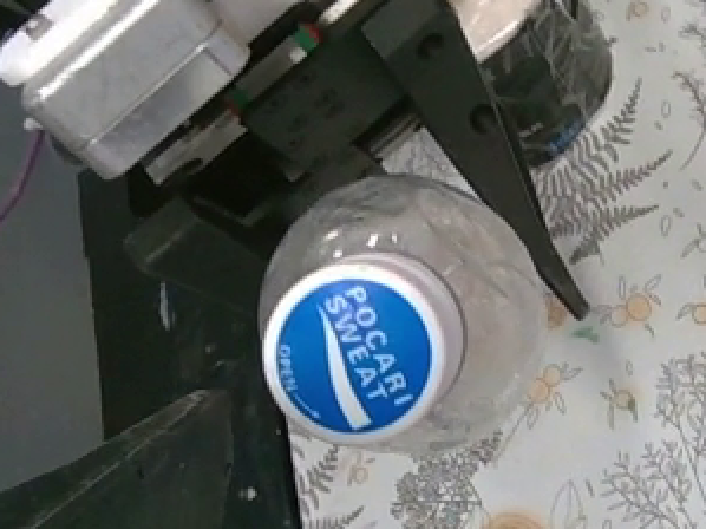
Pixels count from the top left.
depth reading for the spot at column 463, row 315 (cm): 17.4
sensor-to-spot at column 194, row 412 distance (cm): 13.5
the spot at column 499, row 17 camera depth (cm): 37.6
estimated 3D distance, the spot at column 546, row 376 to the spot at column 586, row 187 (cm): 9.5
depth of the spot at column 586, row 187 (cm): 44.6
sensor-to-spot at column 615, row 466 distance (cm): 40.0
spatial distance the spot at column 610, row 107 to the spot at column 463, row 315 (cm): 31.0
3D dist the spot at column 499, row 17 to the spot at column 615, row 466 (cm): 20.0
